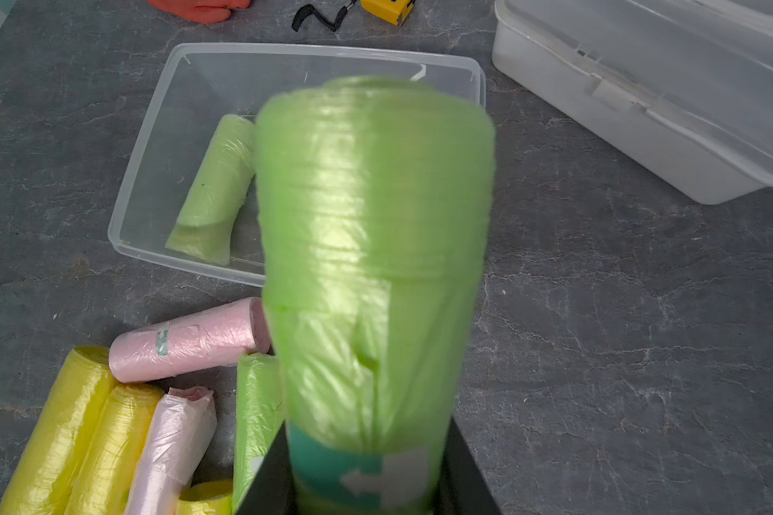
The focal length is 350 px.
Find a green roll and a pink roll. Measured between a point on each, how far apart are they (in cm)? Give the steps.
Green roll: at (201, 235), depth ≈ 33.7 cm
Pink roll: at (204, 340), depth ≈ 30.8 cm
Difference across the image ≈ 8.7 cm
Depth difference = 33.7 - 30.8 = 2.9 cm
Straight-line distance = √(difference across the image² + depth difference²) = √(8.7² + 2.9²) = 9.2 cm
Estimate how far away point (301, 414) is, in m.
0.065
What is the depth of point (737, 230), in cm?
31.8
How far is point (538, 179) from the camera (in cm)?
35.5
